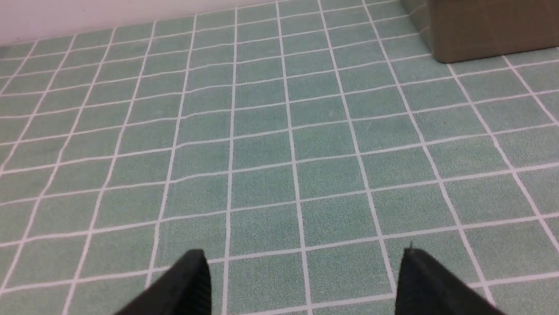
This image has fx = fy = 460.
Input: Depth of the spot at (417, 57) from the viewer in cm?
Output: 42.3
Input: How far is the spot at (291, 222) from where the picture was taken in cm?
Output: 30.3
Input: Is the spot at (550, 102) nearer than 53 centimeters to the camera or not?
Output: yes
